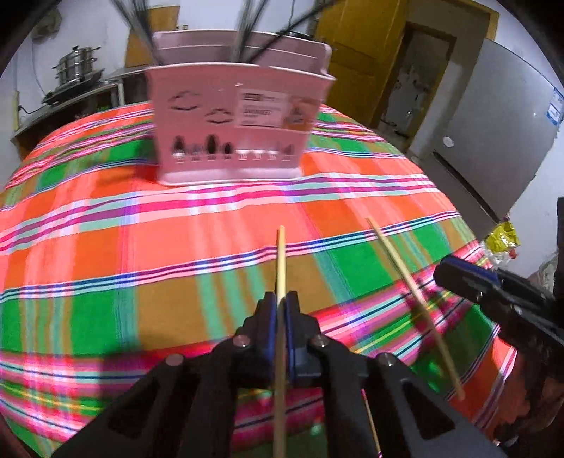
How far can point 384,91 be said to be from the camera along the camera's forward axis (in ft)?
7.582

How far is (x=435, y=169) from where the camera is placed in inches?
32.21

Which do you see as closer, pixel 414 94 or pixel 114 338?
pixel 114 338

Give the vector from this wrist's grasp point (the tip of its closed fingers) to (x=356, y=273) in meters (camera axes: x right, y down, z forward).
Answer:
(0.058, -0.012, 0.023)

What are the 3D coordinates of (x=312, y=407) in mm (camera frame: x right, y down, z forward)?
(18, 90, 92)

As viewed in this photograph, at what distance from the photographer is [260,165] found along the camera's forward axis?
7.56 inches

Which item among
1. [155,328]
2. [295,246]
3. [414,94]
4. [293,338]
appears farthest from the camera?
[414,94]

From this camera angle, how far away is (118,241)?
0.127m

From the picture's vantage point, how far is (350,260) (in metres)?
0.160

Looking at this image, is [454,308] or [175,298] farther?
[454,308]

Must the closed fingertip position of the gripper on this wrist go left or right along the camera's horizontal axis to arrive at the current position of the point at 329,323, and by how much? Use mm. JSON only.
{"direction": "right", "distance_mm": 31}

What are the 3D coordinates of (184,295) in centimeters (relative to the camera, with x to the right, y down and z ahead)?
(-5.7, 3.2, 11.9)

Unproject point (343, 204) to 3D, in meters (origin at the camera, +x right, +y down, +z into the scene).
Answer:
(0.062, -0.036, 0.199)

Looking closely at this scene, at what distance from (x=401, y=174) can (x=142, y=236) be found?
32.6 centimetres

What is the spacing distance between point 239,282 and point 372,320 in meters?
0.092

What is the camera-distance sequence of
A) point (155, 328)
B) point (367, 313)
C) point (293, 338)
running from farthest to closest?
point (367, 313) → point (155, 328) → point (293, 338)

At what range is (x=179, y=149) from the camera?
156 millimetres

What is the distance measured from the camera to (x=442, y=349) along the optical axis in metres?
0.119

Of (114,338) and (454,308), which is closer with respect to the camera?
(114,338)

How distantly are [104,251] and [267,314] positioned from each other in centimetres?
12.6

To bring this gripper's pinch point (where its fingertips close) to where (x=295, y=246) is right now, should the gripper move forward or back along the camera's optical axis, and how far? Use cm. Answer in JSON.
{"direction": "forward", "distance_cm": 2.7}

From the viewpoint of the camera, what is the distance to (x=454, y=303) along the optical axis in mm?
151

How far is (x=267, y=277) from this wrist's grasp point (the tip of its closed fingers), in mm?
16

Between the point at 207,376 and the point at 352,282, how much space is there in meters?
0.117

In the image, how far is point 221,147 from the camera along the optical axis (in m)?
0.166

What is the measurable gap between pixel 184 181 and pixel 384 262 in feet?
0.613

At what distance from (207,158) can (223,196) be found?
38 millimetres
